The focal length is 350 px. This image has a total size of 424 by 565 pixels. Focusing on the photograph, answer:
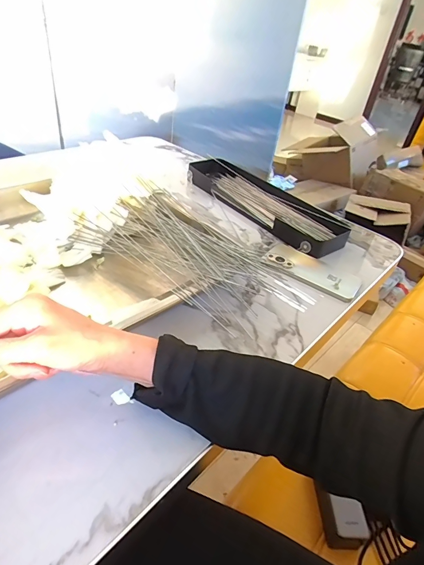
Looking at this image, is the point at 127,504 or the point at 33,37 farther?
the point at 33,37

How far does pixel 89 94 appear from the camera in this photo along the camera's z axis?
46.08 inches

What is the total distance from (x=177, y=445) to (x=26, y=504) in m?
0.129

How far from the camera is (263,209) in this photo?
2.493ft

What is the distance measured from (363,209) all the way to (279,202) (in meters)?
1.508

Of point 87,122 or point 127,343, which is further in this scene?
point 87,122

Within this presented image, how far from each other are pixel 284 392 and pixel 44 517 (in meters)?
0.227

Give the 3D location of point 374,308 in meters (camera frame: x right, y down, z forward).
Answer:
(0.805, 0.130, 1.740)

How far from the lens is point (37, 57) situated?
105.6 centimetres

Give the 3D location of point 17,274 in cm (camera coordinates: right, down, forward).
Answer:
(-25.7, -1.1, 46.6)

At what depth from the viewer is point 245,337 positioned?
0.455 meters

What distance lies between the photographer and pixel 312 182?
2334 millimetres

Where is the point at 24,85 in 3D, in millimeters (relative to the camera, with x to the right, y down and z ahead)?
(-596, -626, 1121)

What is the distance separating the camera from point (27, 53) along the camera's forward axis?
105.8 cm

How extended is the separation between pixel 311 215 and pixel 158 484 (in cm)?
55.9

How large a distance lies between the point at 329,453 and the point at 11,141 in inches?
54.85

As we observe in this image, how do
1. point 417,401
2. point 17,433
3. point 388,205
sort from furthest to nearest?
point 388,205 → point 417,401 → point 17,433

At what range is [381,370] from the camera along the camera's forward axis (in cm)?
87.5

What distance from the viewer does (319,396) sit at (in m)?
0.342

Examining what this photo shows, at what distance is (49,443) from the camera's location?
0.323 metres

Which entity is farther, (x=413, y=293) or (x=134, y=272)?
(x=413, y=293)

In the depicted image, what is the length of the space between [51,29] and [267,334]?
44.19 inches

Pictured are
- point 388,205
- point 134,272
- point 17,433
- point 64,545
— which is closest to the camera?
point 64,545
